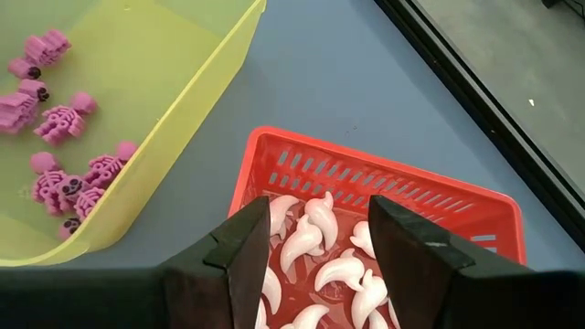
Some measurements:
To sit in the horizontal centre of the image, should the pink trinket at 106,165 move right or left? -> right
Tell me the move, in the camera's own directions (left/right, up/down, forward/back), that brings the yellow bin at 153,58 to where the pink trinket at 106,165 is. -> 0.6 cm left, then 7.3 cm down, then 4.1 cm back
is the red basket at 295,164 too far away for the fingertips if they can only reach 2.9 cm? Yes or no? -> yes
